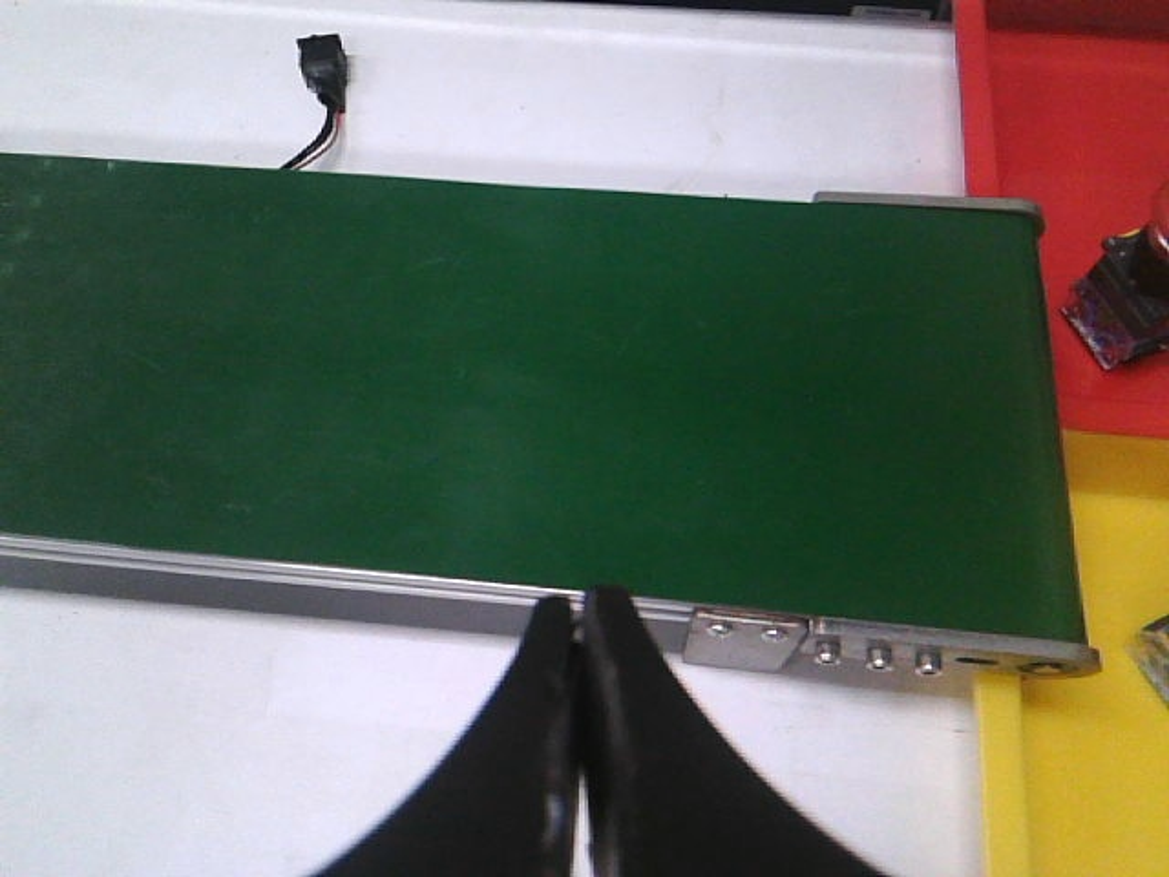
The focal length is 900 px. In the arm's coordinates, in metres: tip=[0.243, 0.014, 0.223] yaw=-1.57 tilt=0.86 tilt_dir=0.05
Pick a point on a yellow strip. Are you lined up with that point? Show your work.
Yellow strip: at (996, 689)
Going straight down, the gripper lands at: (634, 791)
Offset right in the image ≈ 0.114 m
Offset up in the image ≈ 0.032 m
Image right, in the arm's axes = (cos(yaw), sin(yaw)) = (cos(-1.57), sin(-1.57)) = (0.001, -1.000)
Image up, in the arm's axes = (-sin(yaw), cos(yaw)) = (1.000, 0.001)
Move = offset right × image right + offset up × image up = 0.114 × (0.001, -1.000) + 0.032 × (1.000, 0.001) = (0.032, -0.114) m
Target = tip + move = (0.243, 0.014) + (0.032, -0.114) = (0.275, -0.100) m
Distance to move = √(0.032² + (-0.114)²) = 0.118 m
Lined up (within 0.02 m)? 0.118 ≥ 0.02, so no
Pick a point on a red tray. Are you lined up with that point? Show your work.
Red tray: at (1065, 77)
Going straight down, the gripper lands at: (634, 791)
Offset right in the image ≈ 0.215 m
Offset up in the image ≈ 0.316 m
Image right, in the arm's axes = (cos(yaw), sin(yaw)) = (cos(-1.57), sin(-1.57)) = (0.001, -1.000)
Image up, in the arm's axes = (-sin(yaw), cos(yaw)) = (1.000, 0.001)
Move = offset right × image right + offset up × image up = 0.215 × (0.001, -1.000) + 0.316 × (1.000, 0.001) = (0.316, -0.215) m
Target = tip + move = (0.243, 0.014) + (0.316, -0.215) = (0.559, -0.201) m
Distance to move = √(0.316² + (-0.215)²) = 0.382 m
Lined up (within 0.02 m)? 0.382 ≥ 0.02, so no
